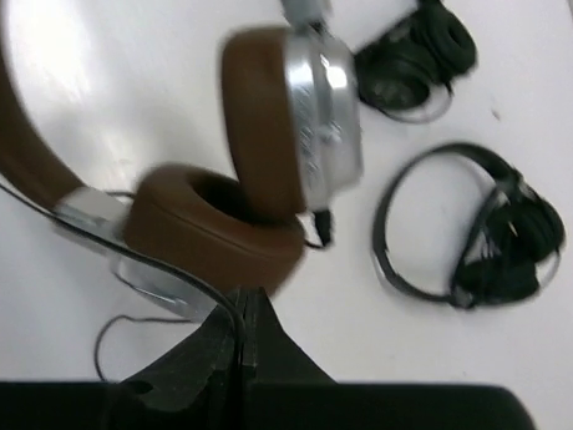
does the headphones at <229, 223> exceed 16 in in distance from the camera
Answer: No
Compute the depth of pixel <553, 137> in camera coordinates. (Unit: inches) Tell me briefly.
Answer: 21 in.
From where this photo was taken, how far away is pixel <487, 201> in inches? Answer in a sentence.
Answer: Its depth is about 19 in.
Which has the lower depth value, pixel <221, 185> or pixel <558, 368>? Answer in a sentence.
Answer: I'd say pixel <221, 185>.
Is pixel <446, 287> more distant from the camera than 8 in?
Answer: Yes
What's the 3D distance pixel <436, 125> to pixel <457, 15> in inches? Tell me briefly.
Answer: Around 4 in.
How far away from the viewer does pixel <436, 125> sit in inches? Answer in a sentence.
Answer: It's about 19 in away.
